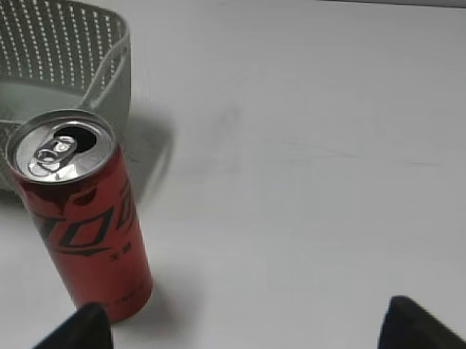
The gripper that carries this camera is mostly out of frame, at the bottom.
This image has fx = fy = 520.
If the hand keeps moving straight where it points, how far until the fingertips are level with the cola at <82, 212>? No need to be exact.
15 cm

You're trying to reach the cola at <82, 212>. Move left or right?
Left

